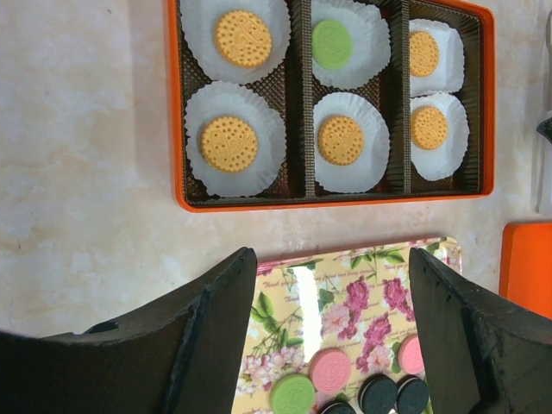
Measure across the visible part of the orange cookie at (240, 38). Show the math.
Actual size ~ 4.8 cm
Opposite edges: (215, 38), (271, 38)
Size in the image = 271 - 215 = 56 px
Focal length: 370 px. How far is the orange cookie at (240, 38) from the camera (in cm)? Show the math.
Distance = focal length * actual size / size in the image = 370 * 4.8 / 56 = 31.7 cm
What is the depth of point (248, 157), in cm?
32.5
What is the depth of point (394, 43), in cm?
36.6
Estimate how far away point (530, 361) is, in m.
0.06
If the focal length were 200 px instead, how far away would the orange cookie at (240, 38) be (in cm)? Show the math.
Distance = focal length * actual size / size in the image = 200 * 4.8 / 56 = 17.1 cm
